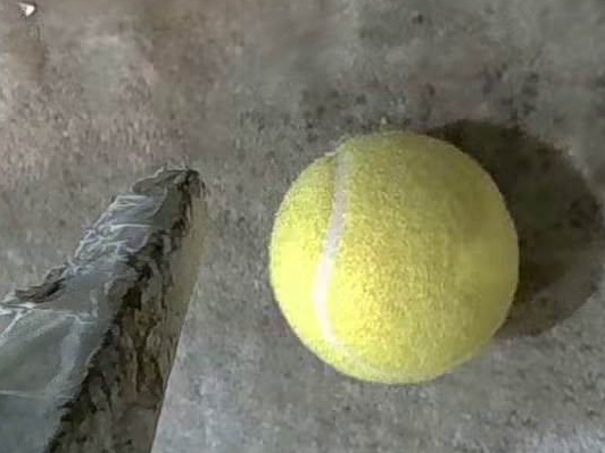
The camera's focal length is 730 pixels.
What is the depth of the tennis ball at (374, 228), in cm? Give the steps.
True size ≈ 6.2 cm
Edges: (326, 155), (464, 362)
Apparent size = √((464 − 326)² + (362 − 155)²) = 249 px
Distance = focal length × true size ÷ apparent size = 730 × 6.2 ÷ 249 = 18.2 cm
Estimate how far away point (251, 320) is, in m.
0.265
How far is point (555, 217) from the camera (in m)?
0.207
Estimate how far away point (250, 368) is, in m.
0.272
